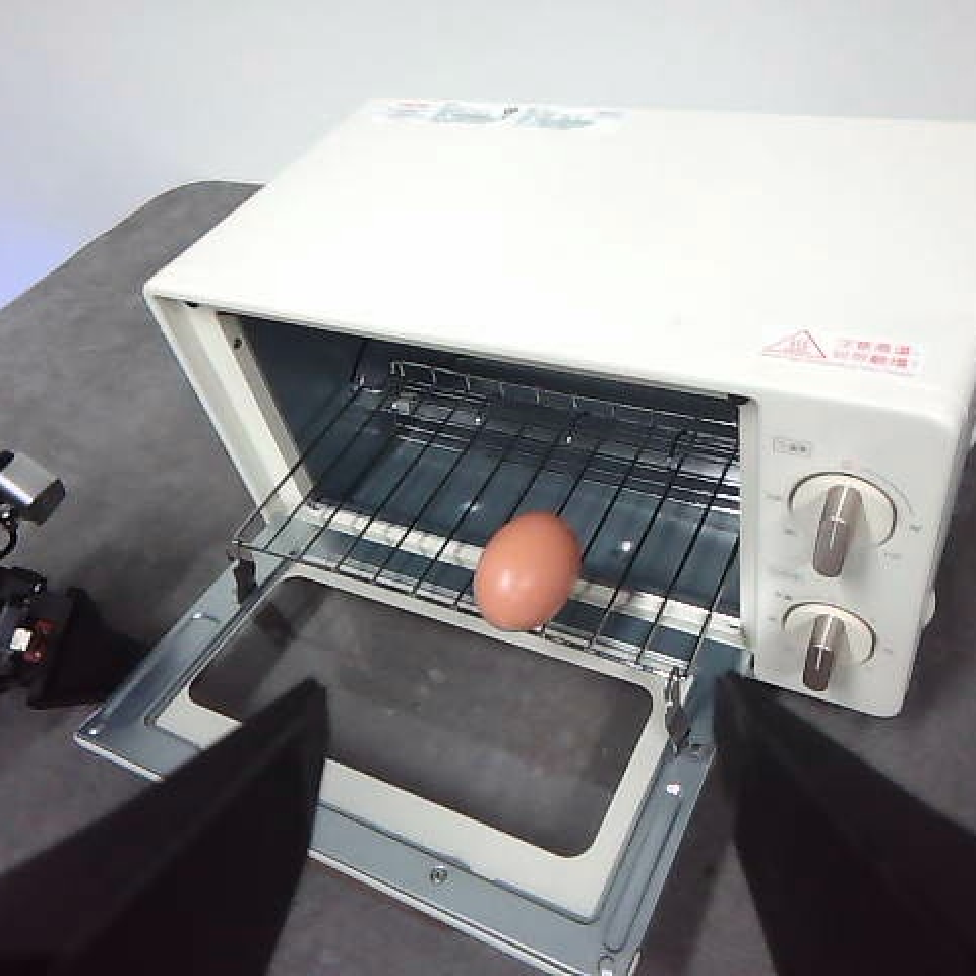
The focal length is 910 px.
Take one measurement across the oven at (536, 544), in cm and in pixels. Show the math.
Actual size: about 39.9 cm
Endpoints: (476, 935), (604, 111)
Size in the image = sqrt((604 - 476)^2 + (935 - 111)^2) = 834 px
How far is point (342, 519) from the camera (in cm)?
52.2
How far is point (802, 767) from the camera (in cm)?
9.3
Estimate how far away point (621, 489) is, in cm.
53.1
